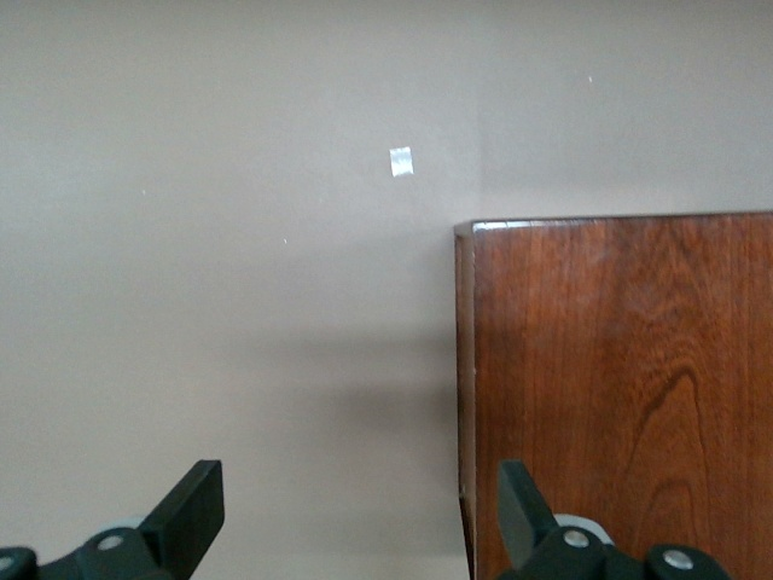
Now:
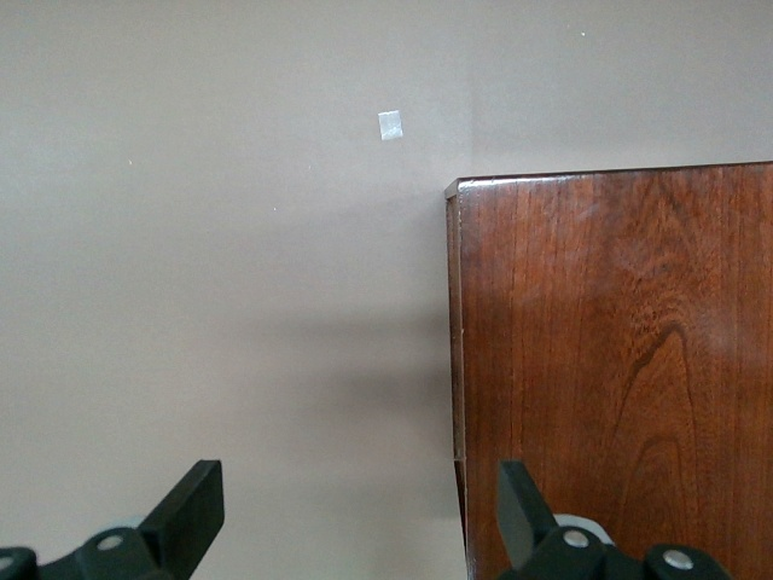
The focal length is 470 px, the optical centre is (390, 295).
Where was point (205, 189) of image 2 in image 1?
[217, 220]
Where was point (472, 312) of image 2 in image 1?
[485, 352]
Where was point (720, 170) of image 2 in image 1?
[729, 219]
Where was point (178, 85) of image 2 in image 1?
[194, 119]
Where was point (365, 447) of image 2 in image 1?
[369, 481]
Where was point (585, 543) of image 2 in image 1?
on the gripper
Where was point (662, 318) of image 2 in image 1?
[673, 362]
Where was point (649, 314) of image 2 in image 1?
[660, 358]
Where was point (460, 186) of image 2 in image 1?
[474, 228]
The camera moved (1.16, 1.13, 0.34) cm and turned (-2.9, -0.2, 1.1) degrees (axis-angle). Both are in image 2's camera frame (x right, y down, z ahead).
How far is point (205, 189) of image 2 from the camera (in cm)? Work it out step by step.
Same point in image 1: (217, 220)
Lens distortion: small
Without the rotation = (217, 220) rotated by (2.9, 0.2, -1.1) degrees = (216, 199)
Parallax in x = 216 − 205 = 11 px
Pixels from centre = 216 − 390 = -174 px
Depth = (focal length × move right − pixels from centre × move ahead) / parallax = (470 × 1.16 − (-174) × 0.34) / 11 = (545.2 − (-59.16)) / 11 = 604.36 / 11 = 54.9 cm
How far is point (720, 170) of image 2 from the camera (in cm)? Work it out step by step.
Same point in image 1: (729, 219)
Lens distortion: small
Without the rotation = (729, 219) rotated by (2.9, 0.2, -1.1) degrees = (733, 188)
Parallax in y = 188 − 170 = 18 px
Pixels from centre = 188 − 295 = -107 px
Depth = (focal length × move down − pixels from centre × move ahead) / parallax = (470 × 1.13 − (-107) × 0.34) / 18 = (531.1 − (-36.38)) / 18 = 567.48 / 18 = 31.5 cm
